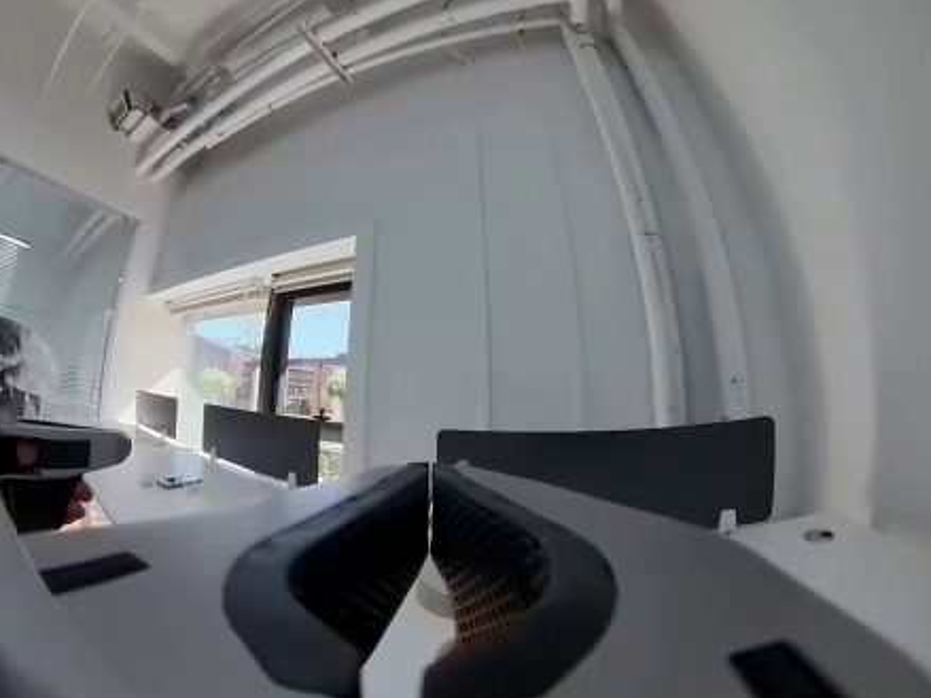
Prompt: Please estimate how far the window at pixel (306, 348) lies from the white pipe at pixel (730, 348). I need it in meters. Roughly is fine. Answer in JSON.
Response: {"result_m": 1.79}

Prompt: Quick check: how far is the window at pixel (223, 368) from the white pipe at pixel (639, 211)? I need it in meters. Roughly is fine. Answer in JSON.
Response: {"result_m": 2.32}

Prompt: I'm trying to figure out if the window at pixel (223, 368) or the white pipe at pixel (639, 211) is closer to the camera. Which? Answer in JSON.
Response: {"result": "white pipe"}

